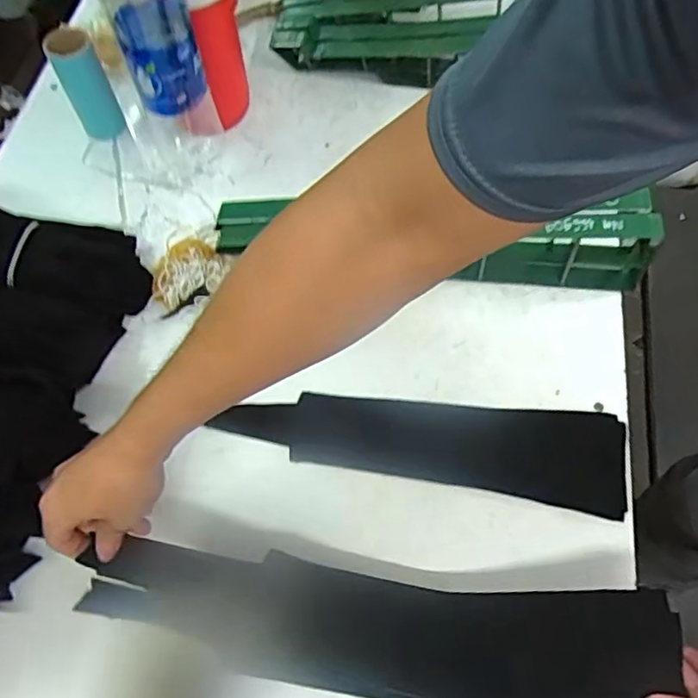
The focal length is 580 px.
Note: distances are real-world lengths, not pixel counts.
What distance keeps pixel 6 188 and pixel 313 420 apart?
1.746 feet

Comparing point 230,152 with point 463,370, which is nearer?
point 463,370

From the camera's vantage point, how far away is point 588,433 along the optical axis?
2.017 ft

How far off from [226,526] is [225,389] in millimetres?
238

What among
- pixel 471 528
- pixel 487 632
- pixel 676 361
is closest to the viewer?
pixel 487 632

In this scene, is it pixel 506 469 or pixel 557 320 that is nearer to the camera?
pixel 506 469

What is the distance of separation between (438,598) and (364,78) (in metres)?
0.704

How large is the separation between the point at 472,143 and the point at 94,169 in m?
0.703

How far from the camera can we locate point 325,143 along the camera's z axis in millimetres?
810

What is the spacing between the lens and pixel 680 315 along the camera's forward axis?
1.446 meters

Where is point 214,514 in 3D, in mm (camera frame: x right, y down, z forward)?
(-135, 165, 586)

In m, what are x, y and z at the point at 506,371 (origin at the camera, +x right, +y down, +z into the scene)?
(0.177, 0.026, 0.657)

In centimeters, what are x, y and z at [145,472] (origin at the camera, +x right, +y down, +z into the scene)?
(-14.7, 8.9, 42.0)

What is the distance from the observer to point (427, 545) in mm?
576

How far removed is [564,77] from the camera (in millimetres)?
216

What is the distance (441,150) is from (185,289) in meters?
0.488

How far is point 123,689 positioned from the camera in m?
0.522

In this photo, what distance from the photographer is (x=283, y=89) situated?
86.3 cm

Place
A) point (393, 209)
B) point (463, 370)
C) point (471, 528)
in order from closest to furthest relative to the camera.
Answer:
point (393, 209) → point (471, 528) → point (463, 370)

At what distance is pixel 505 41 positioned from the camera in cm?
23.4

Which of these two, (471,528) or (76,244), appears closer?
(471,528)

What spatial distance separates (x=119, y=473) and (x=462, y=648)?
31.2cm

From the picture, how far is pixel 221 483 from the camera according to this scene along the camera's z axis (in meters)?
0.600
